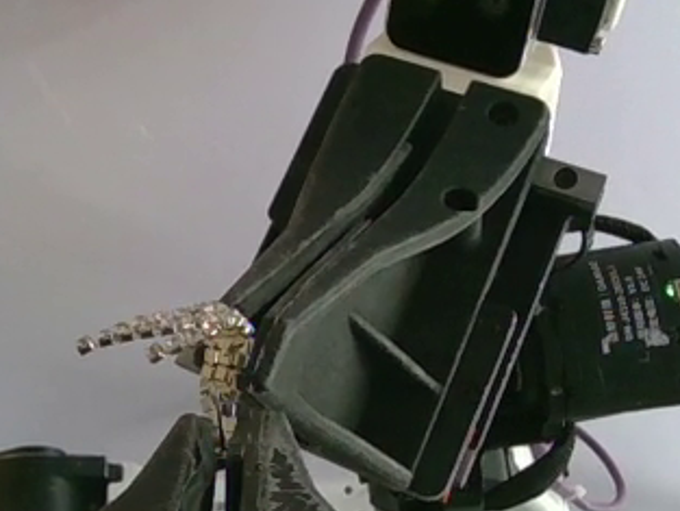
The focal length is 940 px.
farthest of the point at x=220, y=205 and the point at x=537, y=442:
the point at x=220, y=205
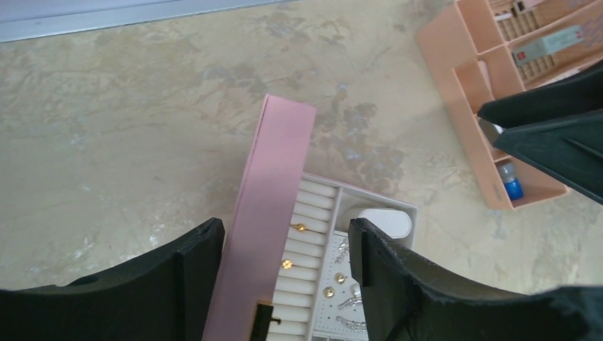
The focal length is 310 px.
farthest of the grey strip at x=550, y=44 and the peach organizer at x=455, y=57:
the grey strip
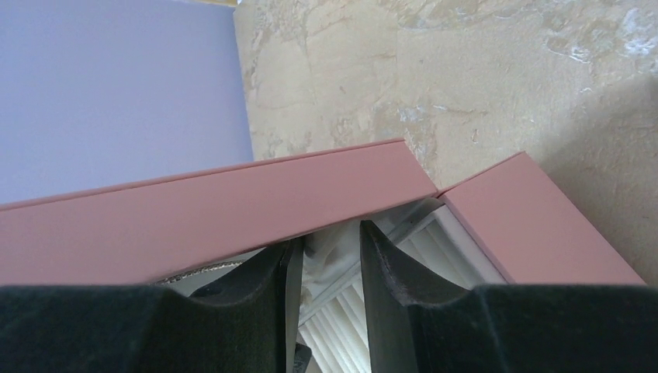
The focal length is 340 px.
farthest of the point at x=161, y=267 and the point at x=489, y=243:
the point at x=489, y=243
